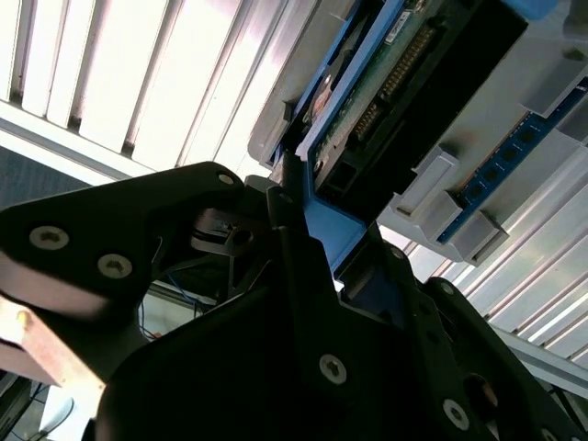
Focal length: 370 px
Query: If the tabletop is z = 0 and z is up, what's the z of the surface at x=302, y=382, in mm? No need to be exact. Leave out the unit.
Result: 219
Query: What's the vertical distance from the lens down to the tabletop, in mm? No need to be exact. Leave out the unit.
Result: 255
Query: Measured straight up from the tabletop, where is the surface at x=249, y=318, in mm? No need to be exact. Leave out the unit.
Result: 202
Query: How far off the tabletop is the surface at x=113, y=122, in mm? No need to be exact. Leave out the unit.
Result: 0
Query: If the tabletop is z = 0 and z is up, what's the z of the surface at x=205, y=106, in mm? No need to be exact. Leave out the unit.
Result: 0
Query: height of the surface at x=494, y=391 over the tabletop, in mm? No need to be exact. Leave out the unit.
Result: 202
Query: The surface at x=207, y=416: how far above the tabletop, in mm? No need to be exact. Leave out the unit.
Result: 224
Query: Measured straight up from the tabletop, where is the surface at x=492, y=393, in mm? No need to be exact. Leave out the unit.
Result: 203
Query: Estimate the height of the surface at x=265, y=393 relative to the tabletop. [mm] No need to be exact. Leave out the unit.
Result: 218
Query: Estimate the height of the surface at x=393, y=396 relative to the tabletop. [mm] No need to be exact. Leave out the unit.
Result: 212
